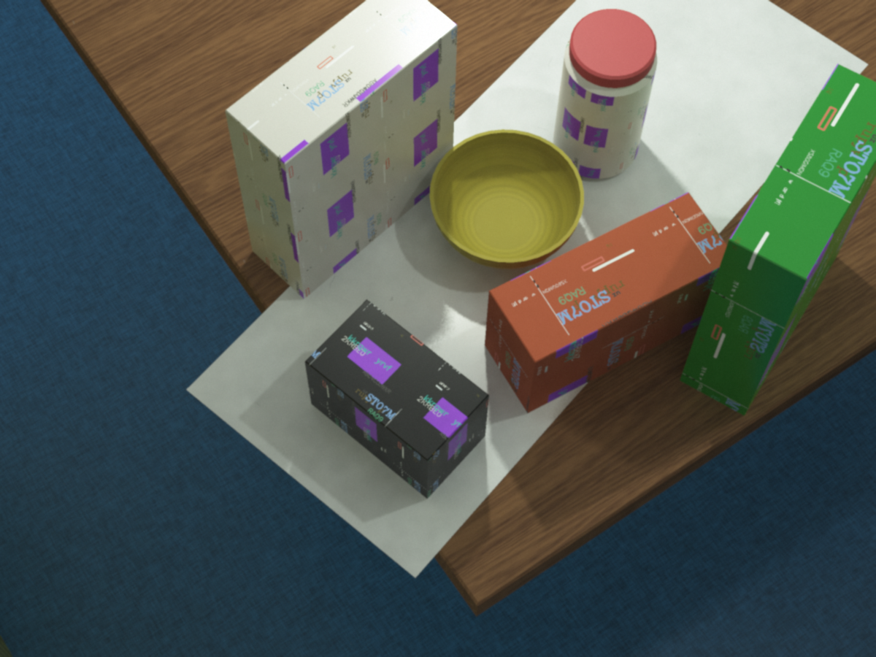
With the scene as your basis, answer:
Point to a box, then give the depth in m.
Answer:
(786,243), 1.043 m

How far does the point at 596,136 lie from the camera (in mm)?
1262

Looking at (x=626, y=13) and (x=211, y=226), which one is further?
(x=211, y=226)

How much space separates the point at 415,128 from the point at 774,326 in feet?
1.01

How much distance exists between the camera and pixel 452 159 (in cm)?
128.3

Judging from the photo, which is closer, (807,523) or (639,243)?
(639,243)

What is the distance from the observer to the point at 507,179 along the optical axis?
4.303ft

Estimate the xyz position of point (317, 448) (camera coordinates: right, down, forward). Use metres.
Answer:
(-0.091, 0.091, 1.216)

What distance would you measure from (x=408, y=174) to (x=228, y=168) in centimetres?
16.4

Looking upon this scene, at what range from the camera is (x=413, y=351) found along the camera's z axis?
1166mm

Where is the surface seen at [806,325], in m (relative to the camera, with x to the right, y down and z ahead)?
(0.290, -0.002, 1.266)

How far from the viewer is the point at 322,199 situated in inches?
46.18

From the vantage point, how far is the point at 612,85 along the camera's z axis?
47.34 inches

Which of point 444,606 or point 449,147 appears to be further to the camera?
point 444,606

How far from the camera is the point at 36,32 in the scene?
8.215 feet

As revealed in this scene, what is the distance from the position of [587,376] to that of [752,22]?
378mm

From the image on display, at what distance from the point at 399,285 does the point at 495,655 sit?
92.6 cm

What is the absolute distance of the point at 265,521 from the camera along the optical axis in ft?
7.07
